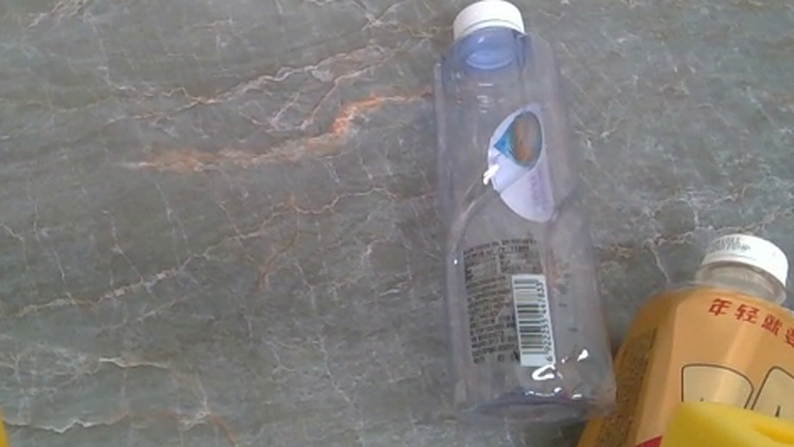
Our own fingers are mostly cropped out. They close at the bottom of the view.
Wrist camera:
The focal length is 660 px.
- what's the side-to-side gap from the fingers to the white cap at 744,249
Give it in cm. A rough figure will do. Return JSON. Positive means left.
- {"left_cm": -16}
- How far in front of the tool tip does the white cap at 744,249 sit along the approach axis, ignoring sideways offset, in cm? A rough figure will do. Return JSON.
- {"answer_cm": 16}
